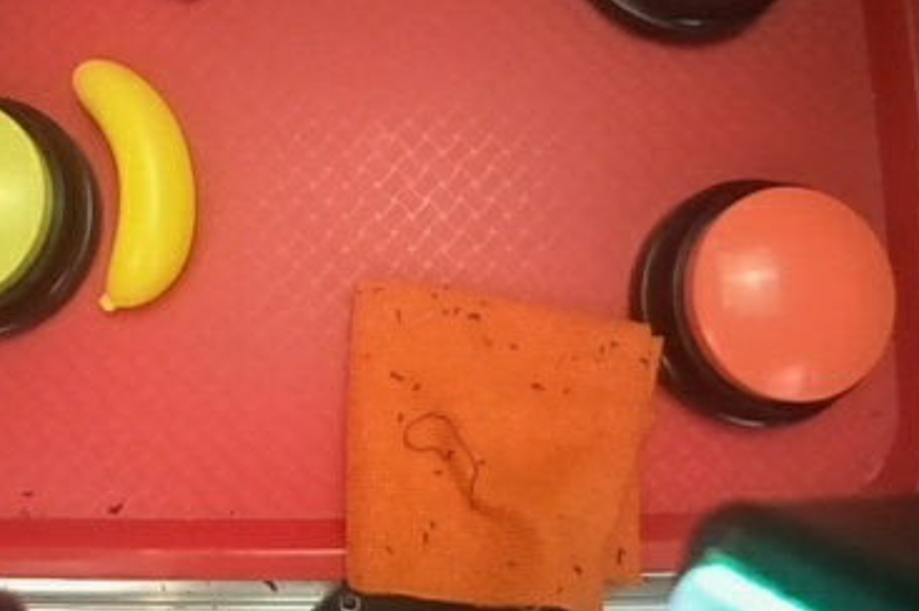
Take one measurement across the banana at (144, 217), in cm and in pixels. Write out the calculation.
Real size ~ 8.1 cm
Opposite edges: (126, 69), (155, 300)
Apparent size = sqrt((155 - 126)**2 + (300 - 69)**2) = 233 px
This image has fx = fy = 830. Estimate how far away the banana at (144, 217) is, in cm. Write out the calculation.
Distance = focal length * real size / apparent size = 830 * 8.1 / 233 = 28.9 cm
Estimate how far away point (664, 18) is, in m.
0.301
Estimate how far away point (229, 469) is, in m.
0.294
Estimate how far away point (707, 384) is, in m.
0.277
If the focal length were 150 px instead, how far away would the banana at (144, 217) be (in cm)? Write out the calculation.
Distance = focal length * real size / apparent size = 150 * 8.1 / 233 = 5.2 cm
